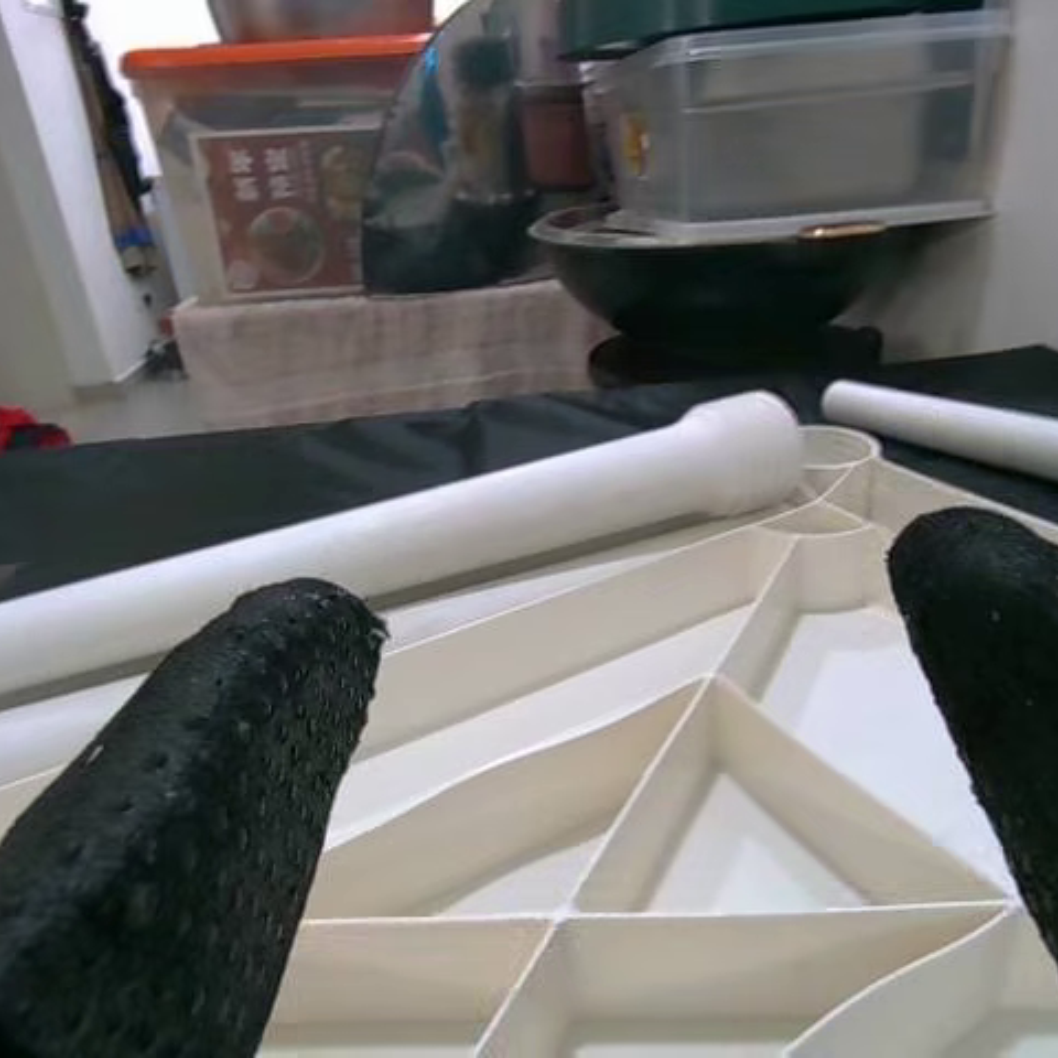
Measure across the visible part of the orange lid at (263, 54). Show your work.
Physical span ~ 33.9 cm
Edges: (122, 66), (429, 42)
Span in the image = sqrt((429 - 122)**2 + (66 - 42)**2) = 308 px
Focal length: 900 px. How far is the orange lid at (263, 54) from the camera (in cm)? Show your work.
Distance = focal length * physical span / span in the image = 900 * 33.9 / 308 = 99.1 cm
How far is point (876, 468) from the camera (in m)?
0.416
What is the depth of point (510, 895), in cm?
23.3
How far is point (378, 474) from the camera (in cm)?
53.0
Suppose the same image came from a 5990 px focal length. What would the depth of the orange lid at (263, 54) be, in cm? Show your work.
Distance = focal length * physical span / span in the image = 5990 * 33.9 / 308 = 659.3 cm
